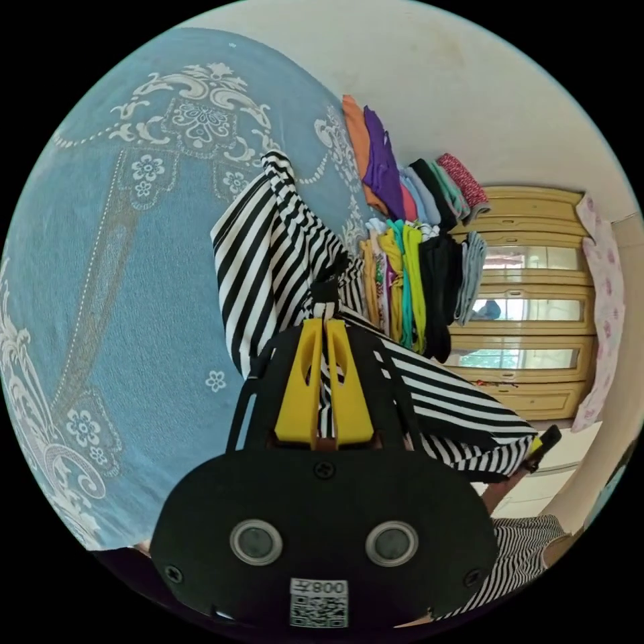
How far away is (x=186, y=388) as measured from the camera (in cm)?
20.8

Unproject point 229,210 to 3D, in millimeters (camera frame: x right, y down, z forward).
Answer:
(-153, -189, 249)

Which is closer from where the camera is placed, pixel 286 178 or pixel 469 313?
pixel 286 178

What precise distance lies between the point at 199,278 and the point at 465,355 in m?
2.387

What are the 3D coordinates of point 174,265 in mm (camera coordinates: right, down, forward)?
(-199, -82, 195)

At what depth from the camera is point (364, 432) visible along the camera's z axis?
0.063m

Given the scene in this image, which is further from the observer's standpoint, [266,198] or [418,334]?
[418,334]

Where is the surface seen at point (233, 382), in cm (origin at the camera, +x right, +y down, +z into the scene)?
(-14.1, 8.5, 26.4)

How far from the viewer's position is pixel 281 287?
34.7 cm

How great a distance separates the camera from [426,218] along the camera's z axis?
105.3 cm

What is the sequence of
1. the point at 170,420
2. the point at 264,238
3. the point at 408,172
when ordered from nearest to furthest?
the point at 170,420
the point at 264,238
the point at 408,172

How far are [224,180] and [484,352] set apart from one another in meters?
2.444

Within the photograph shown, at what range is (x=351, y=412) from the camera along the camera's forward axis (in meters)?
0.070

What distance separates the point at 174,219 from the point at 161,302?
0.118 meters

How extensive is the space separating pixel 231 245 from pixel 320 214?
0.294m

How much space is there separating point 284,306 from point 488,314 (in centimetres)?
215.6

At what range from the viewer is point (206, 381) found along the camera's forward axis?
232 millimetres

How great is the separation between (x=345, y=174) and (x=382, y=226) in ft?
0.796

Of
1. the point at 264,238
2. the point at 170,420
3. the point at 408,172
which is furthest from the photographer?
the point at 408,172

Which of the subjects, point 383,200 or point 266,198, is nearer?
point 266,198

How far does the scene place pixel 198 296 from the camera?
0.737ft

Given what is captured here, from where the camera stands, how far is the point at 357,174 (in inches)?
24.90

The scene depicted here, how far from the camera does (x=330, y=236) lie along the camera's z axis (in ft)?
1.464
